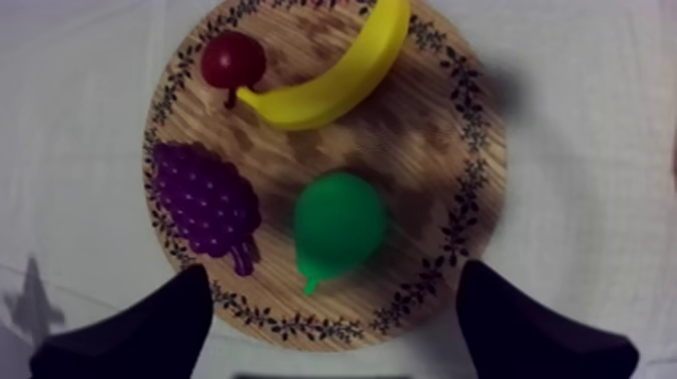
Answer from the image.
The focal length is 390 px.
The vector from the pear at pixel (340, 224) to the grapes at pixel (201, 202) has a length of 10.4 cm.
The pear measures 6.4 cm across.
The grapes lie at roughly 26.9 cm from the camera.
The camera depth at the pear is 24.4 cm.
